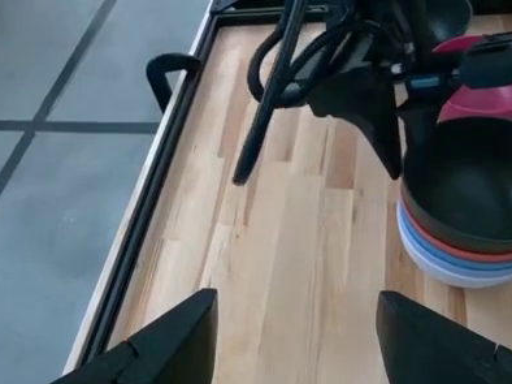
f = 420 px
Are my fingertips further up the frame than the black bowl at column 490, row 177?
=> no
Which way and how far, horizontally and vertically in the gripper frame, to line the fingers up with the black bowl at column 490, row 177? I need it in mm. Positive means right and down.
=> 227, 37
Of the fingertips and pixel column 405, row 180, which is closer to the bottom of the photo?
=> the fingertips
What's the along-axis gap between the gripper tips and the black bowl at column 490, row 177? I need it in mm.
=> 346
